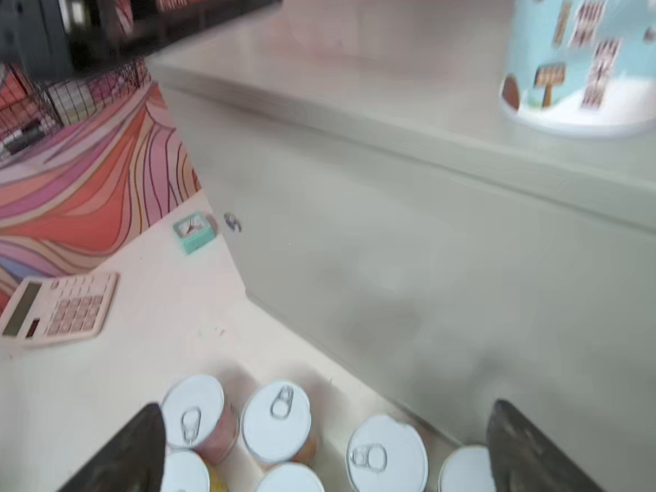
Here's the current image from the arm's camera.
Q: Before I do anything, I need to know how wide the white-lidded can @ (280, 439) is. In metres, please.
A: 0.074
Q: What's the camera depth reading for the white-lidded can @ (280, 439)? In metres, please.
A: 0.370
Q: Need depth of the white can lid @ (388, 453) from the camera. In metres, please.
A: 0.347
